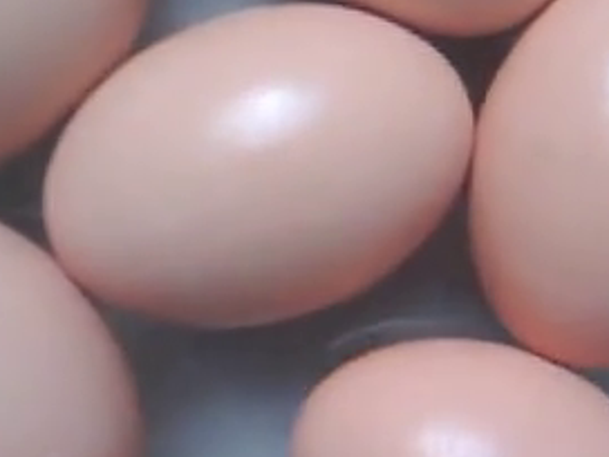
- Depth reading at pixel <301, 455>? (in mm) Digits only.
= 143
- Estimate depth: pixel <301, 182>. (in mm) Digits only.
= 139
- Pixel <207, 312> and pixel <348, 346>: which one is nearer to the camera?
= pixel <207, 312>
- distance from camera to pixel <301, 88>? (in mm) Digits only.
= 140
